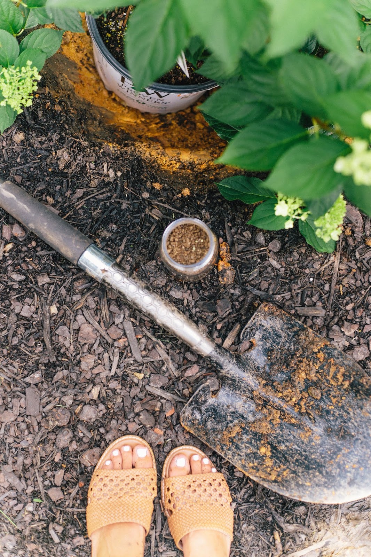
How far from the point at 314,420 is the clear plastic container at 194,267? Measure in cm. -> 25.3
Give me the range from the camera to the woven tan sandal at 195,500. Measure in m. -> 0.673
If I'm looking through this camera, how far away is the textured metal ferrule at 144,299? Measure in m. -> 0.635
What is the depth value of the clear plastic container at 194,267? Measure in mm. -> 649
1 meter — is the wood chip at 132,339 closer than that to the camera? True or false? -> true
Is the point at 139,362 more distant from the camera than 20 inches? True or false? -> true
